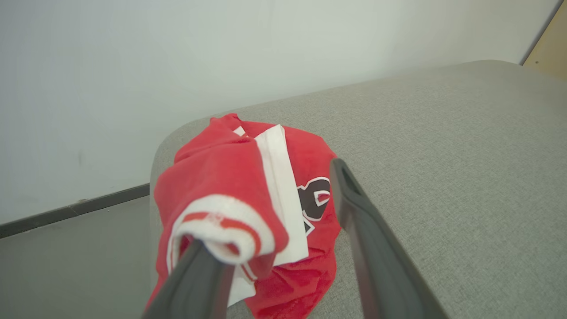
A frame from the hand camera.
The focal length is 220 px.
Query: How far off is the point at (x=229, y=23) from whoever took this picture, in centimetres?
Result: Relative to the camera, the point at (x=229, y=23) sits at a depth of 47.3 cm.
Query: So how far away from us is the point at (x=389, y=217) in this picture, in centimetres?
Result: In this image, the depth of the point at (x=389, y=217) is roughly 23.4 cm.
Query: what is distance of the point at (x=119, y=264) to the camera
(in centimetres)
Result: From the lens, the point at (x=119, y=264) is about 58.4 cm away.
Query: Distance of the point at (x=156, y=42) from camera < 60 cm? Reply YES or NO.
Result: YES.
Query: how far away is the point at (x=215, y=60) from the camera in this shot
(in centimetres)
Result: From where the picture was taken, the point at (x=215, y=60) is about 51.7 cm away.
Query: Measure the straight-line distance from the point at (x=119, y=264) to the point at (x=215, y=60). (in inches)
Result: The point at (x=119, y=264) and the point at (x=215, y=60) are 23.3 in apart.
